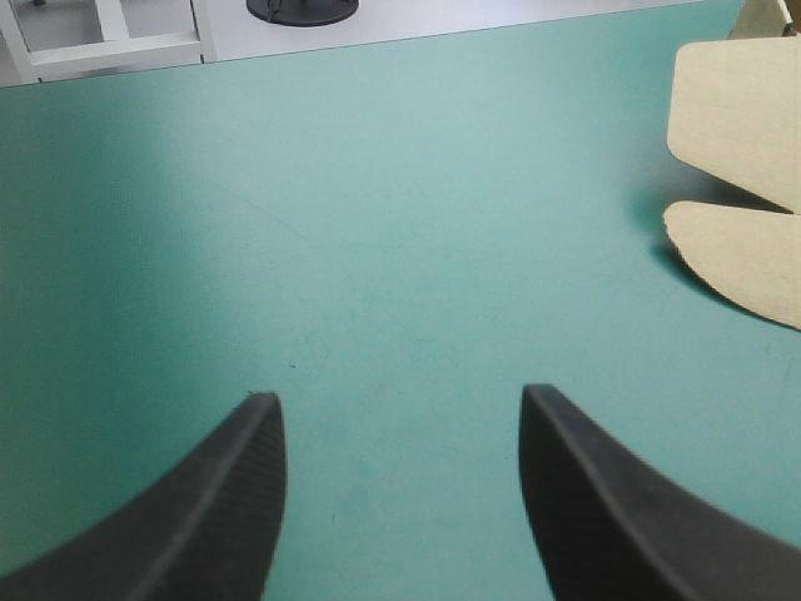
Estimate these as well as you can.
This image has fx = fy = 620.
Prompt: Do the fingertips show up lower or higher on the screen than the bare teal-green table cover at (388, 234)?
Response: Lower

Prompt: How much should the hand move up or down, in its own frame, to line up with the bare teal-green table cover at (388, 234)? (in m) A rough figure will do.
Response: 0.07 m down

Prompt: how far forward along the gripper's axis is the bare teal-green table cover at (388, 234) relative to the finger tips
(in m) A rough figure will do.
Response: Around 0.34 m

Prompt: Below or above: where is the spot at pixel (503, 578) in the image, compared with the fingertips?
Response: Below

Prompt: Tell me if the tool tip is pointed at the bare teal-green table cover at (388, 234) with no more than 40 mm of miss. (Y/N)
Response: N

